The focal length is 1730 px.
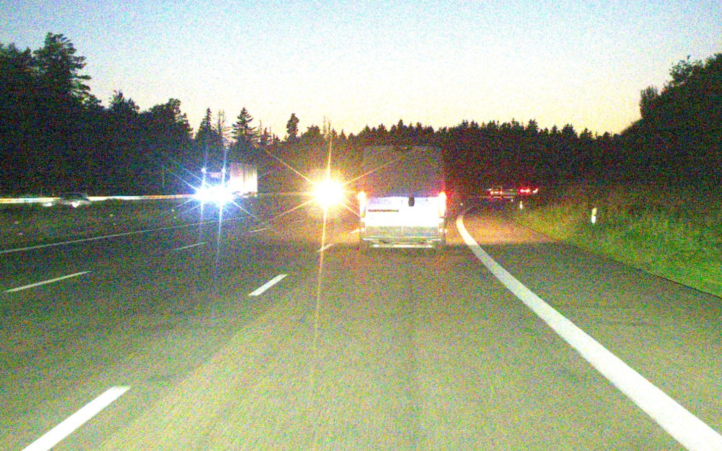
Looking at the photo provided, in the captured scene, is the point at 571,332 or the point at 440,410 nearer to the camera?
the point at 440,410

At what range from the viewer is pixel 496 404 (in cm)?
1240

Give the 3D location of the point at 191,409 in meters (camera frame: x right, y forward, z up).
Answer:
(-1.17, 12.00, -1.27)

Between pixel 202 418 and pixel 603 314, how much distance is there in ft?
35.0

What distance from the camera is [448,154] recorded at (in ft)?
124

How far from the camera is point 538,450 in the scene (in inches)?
406

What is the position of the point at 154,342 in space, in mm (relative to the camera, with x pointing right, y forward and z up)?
(-2028, 17064, -1136)

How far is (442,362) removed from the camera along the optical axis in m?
15.6

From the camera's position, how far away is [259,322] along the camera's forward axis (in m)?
19.7

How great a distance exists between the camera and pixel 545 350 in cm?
1674

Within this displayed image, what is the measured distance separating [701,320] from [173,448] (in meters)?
11.5

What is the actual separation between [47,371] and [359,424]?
3932 mm

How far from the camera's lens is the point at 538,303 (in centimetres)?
2362

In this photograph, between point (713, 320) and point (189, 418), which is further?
point (713, 320)

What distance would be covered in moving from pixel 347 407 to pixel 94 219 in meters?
44.3

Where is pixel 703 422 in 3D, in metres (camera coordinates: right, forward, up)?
(2.30, 11.58, -1.31)

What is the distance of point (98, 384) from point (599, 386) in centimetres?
394

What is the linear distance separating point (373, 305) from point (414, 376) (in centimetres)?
854

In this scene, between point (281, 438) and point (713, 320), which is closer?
point (281, 438)

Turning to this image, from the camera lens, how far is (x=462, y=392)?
13.2 metres

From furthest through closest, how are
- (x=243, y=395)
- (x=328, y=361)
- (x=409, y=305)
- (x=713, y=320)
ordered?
(x=409, y=305) > (x=713, y=320) > (x=328, y=361) > (x=243, y=395)

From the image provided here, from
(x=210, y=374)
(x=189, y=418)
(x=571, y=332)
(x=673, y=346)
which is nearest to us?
(x=189, y=418)

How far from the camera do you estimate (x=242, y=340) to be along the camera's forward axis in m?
17.3
